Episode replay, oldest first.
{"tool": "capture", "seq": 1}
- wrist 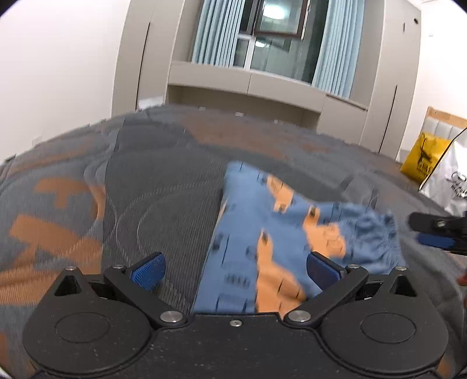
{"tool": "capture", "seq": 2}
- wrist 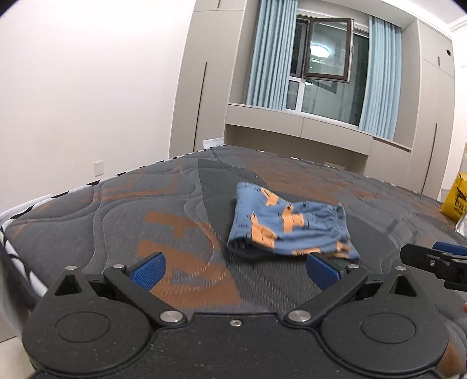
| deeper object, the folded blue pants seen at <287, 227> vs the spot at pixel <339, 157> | The spot at pixel <339, 157> |
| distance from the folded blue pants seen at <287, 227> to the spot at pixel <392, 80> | 2.605m |
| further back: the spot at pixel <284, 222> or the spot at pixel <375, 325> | The spot at pixel <284, 222> |
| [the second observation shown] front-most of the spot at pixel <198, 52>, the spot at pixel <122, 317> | The spot at pixel <122, 317> |
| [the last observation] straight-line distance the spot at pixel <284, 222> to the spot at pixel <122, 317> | 0.324m |
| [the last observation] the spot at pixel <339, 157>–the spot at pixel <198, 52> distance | 1.801m |
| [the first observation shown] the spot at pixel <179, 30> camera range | 1.411m |
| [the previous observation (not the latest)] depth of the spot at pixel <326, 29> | 1.660m |
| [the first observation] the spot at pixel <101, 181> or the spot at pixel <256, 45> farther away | The spot at pixel <256, 45> |
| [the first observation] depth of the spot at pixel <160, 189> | 0.284m |
